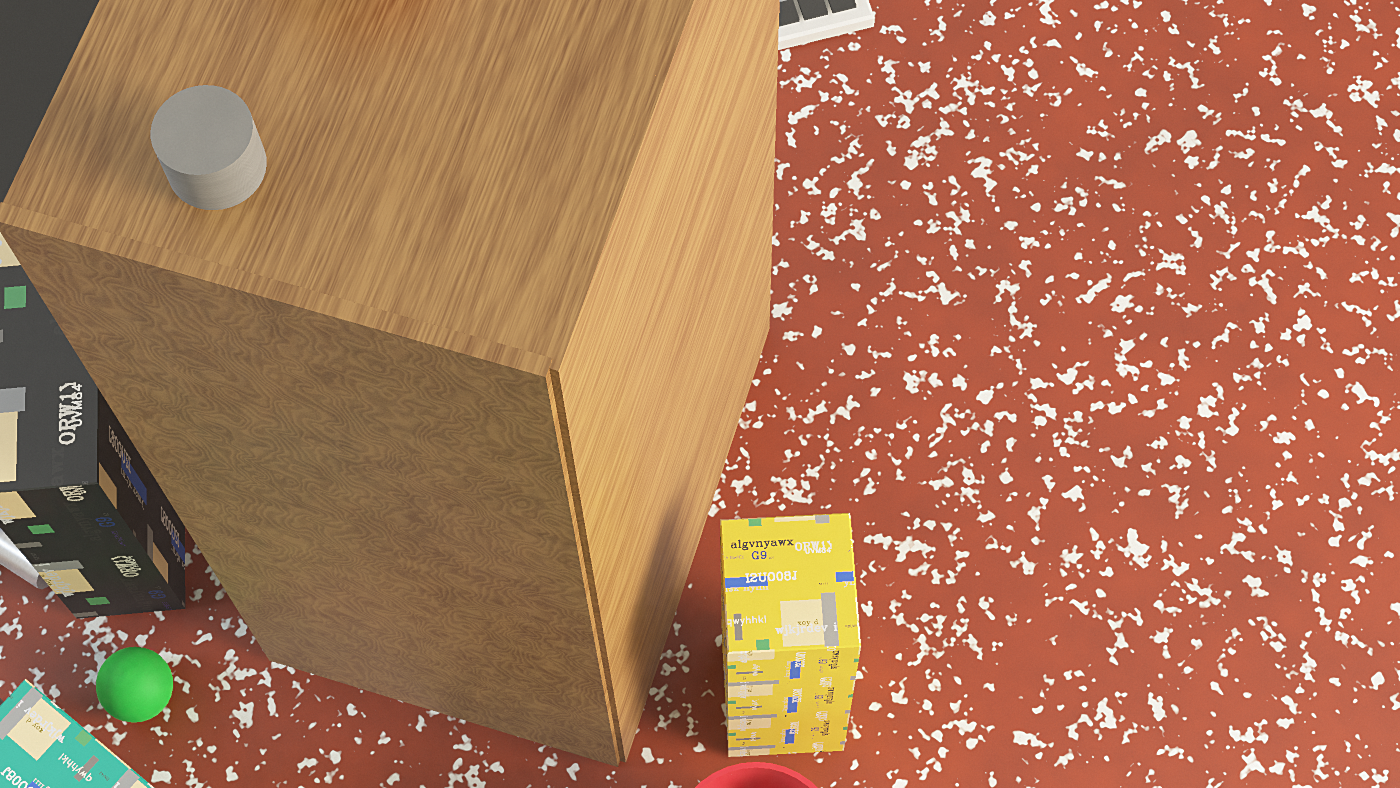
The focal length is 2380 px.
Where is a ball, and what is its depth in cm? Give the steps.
Position in the image: (134, 684)
Edge pixels: (96, 685), (172, 685)
Size in pixels = 172 − 96 = 76 px
Actual size ≈ 4.2 cm
Distance = focal length × actual size / size in pixels = 2380 × 4.2 / 76 = 131.5 cm
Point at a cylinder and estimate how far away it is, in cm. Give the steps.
Position in the image: (209, 147)
Edge pixels: (184, 89), (233, 205)
Size in pixels = √((233 − 184)² + (205 − 89)²) = 126 px
Actual size ≈ 4.5 cm
Distance = focal length × actual size / size in pixels = 2380 × 4.5 / 126 = 85.0 cm
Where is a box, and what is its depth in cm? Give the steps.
Position in the image: (788, 632)
Edge pixels: (722, 638), (859, 631)
Size in pixels = √((859 − 722)² + (638 − 631)²) = 137 px
Actual size ≈ 6.8 cm
Distance = focal length × actual size / size in pixels = 2380 × 6.8 / 137 = 118.1 cm
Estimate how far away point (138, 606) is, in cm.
138.1
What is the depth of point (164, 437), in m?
1.045
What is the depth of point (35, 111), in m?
2.336
